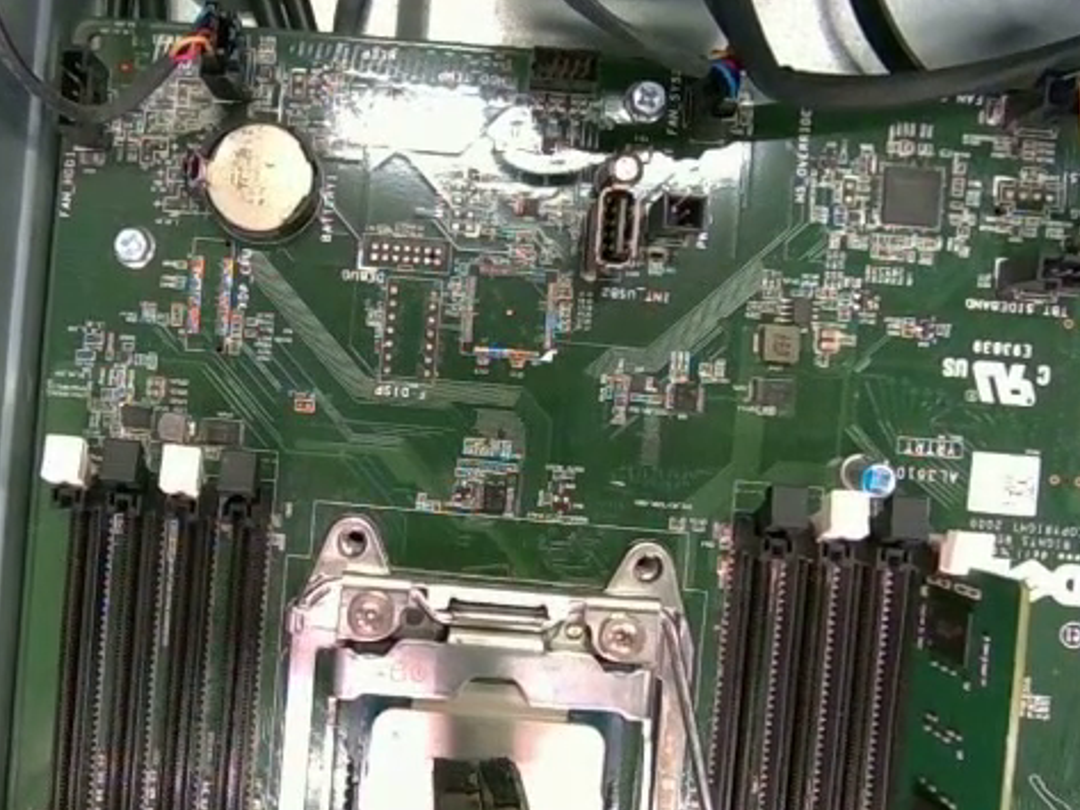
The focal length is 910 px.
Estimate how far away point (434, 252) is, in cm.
17.1
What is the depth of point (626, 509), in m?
0.171
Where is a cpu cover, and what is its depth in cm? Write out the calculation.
Position in the image: (471, 660)
Edges: (288, 692), (680, 715)
Span in the image = sqrt((680 - 288)^2 + (715 - 692)^2) = 393 px
Real span: about 7.3 cm
Depth = focal length * real span / span in the image = 910 * 7.3 / 393 = 16.9 cm
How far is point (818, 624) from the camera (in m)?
0.167
